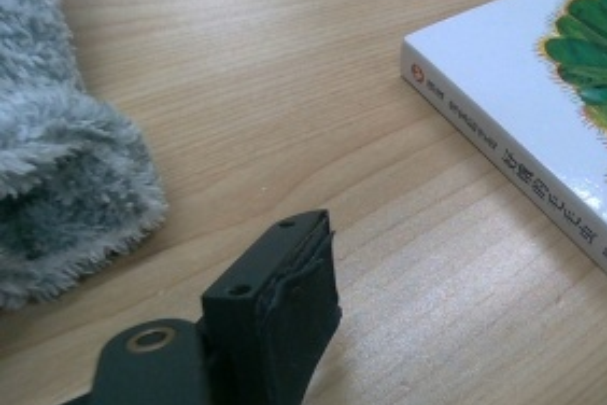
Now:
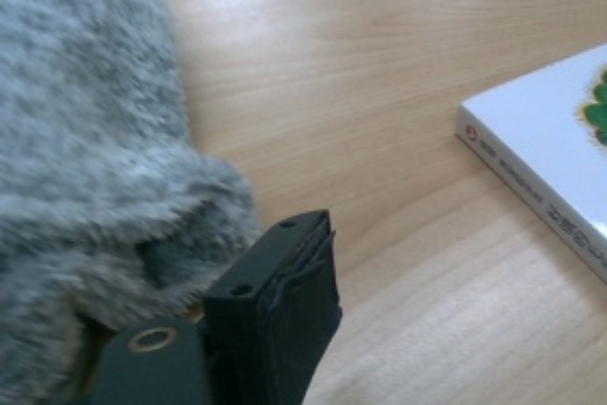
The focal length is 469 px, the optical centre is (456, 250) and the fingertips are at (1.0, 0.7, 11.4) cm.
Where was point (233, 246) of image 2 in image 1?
[126, 206]
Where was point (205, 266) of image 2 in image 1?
[92, 230]
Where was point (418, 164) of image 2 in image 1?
[358, 111]
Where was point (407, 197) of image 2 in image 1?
[345, 147]
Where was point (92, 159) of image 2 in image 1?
out of view
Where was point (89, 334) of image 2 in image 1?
out of view
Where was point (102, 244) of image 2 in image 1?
out of view
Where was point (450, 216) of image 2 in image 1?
[394, 167]
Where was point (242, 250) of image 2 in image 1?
[140, 212]
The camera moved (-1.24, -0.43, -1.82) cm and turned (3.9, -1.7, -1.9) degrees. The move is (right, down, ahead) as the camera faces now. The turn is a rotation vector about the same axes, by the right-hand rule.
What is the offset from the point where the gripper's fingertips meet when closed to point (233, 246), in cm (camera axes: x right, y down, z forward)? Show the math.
Match in image 1: (126, 206)
Lens distortion: small
With the camera's turn undone = (126, 206) rotated by (-3.9, 1.7, 1.9) degrees = (149, 228)
Parallax in x = 149 - 233 = -84 px
Pixels from centre = 149 - 456 = -307 px
Depth = (focal length * move right - pixels from centre * move ahead) / parallax = (469 * (-1.24) - (-307) * (-1.82)) / (-84) = (-581.56 - 558.74) / (-84) = -1140.3 / (-84) = 13.6 cm
Right of the camera = (x - centre x) * depth / focal length = (233 - 456) * 13.6 / 469 = -6.5 cm
Down from the camera = (y - centre y) * depth / focal length = (246 - 250) * 13.6 / 469 = -0.1 cm
From the fingertips = (right, down, depth) - fingertips = (-6.5, -0.1, 13.6) - (1.0, 0.7, 11.4) = (-7.5, -0.8, 2.2) cm
Between the fingers? no
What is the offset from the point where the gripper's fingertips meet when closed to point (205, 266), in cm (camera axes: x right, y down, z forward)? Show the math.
Match in image 1: (92, 230)
Lens distortion: small
With the camera's turn undone = (92, 230) rotated by (-3.9, 1.7, 1.9) degrees = (115, 250)
Parallax in x = 115 - 205 = -90 px
Pixels from centre = 115 - 456 = -341 px
Depth = (focal length * move right - pixels from centre * move ahead) / parallax = (469 * (-1.24) - (-341) * (-1.82)) / (-90) = (-581.56 - 620.62) / (-90) = -1202.18 / (-90) = 13.4 cm
Right of the camera = (x - centre x) * depth / focal length = (205 - 456) * 13.4 / 469 = -7.2 cm
Down from the camera = (y - centre y) * depth / focal length = (266 - 250) * 13.4 / 469 = 0.5 cm
From the fingertips = (right, down, depth) - fingertips = (-7.2, 0.5, 13.4) - (1.0, 0.7, 11.4) = (-8.2, -0.2, 2.0) cm
Between the fingers? no
